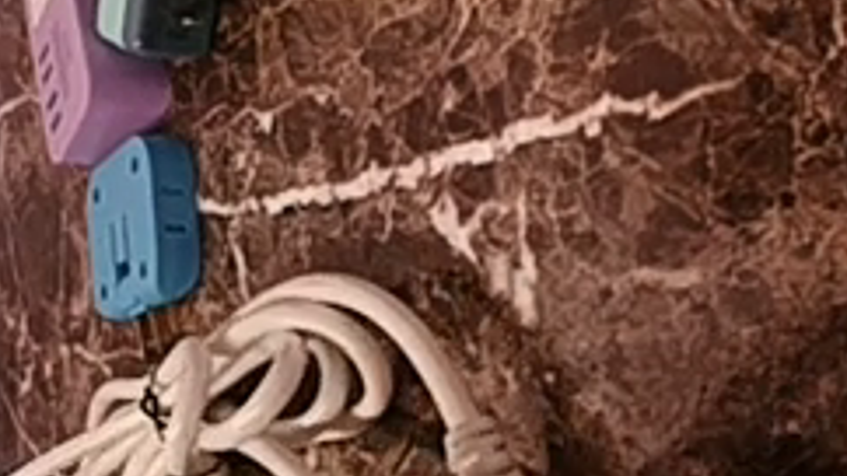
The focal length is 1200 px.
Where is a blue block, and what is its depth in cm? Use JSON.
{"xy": [148, 187], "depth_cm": 37.9}
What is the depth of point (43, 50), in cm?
42.4
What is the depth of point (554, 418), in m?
0.248
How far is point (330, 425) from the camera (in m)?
0.301
